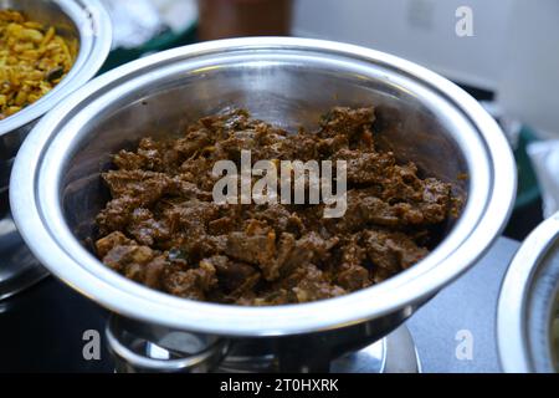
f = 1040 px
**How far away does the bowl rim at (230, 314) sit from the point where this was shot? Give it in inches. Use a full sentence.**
Seen from the camera, the bowl rim at (230, 314) lies at a depth of 26.4 inches.

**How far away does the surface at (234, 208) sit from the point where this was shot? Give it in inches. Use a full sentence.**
Seen from the camera, the surface at (234, 208) lies at a depth of 32.0 inches.

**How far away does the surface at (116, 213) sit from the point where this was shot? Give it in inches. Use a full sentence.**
Seen from the camera, the surface at (116, 213) lies at a depth of 32.0 inches.

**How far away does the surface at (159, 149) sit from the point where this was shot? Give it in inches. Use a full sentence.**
Seen from the camera, the surface at (159, 149) lies at a depth of 34.8 inches.

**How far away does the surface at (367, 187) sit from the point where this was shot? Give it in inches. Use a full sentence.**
Seen from the camera, the surface at (367, 187) lies at a depth of 33.3 inches.

